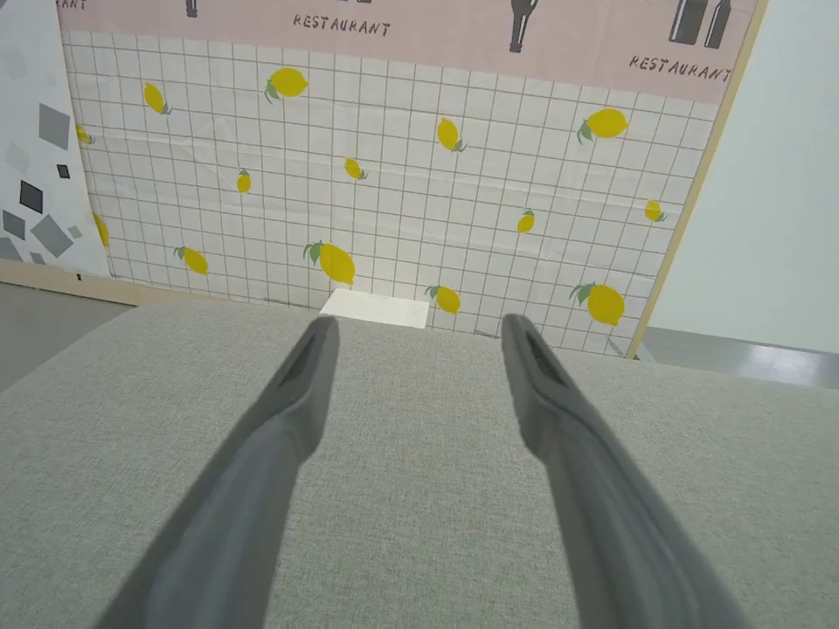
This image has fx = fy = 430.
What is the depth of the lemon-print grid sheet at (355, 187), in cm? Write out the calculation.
Actual size ~ 124.3 cm
Opposite edges: (82, 151), (673, 230)
Size in pixels = sqrt((673 - 82)**2 + (230 - 151)**2) = 596 px
Distance = focal length * actual size / size in pixels = 430 * 124.3 / 596 = 89.7 cm
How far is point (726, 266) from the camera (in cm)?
102.0
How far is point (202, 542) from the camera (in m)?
0.06
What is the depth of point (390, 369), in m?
0.37
